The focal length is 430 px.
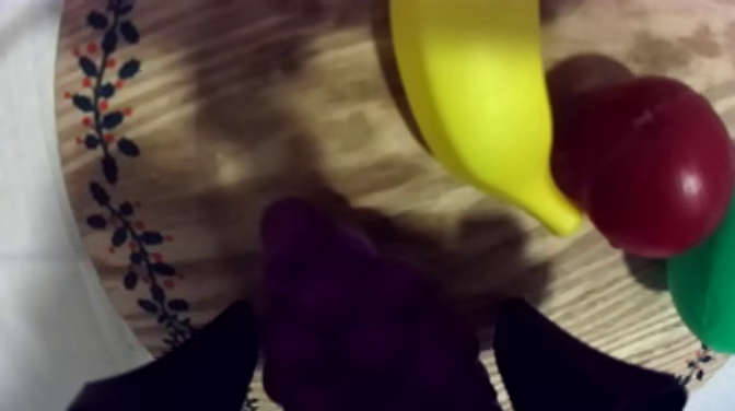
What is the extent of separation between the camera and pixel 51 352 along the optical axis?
0.163 meters

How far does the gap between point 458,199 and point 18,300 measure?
0.674 feet

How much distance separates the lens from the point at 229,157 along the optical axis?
12.6 cm

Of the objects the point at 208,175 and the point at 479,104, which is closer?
the point at 479,104

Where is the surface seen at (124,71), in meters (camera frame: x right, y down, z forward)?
(-0.075, -0.043, 0.110)

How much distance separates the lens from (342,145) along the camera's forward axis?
12.6 cm

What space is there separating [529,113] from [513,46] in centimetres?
1.7

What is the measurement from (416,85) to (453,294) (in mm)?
80

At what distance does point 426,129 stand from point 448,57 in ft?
0.068

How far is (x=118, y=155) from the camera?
0.120 metres

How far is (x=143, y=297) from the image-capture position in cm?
13.9

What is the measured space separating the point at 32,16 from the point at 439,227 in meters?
0.167

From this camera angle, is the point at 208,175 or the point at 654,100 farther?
the point at 208,175

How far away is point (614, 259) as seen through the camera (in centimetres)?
14.2

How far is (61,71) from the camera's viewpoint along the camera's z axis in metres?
0.106

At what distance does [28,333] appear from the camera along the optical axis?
0.520ft

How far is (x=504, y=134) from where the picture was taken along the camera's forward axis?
3.79 inches

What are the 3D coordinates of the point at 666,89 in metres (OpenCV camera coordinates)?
(0.075, -0.030, 0.083)

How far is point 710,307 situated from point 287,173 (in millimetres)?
144

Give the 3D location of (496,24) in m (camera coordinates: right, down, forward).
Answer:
(0.029, -0.041, 0.085)
